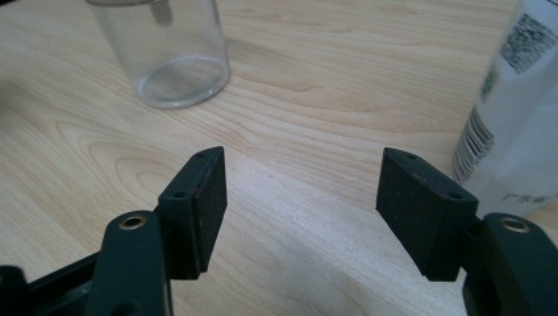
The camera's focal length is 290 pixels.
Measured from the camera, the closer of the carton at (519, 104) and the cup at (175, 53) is the carton.
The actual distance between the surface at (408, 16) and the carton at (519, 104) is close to 22.7 centimetres.
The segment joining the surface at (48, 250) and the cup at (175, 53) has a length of 13.1 centimetres.
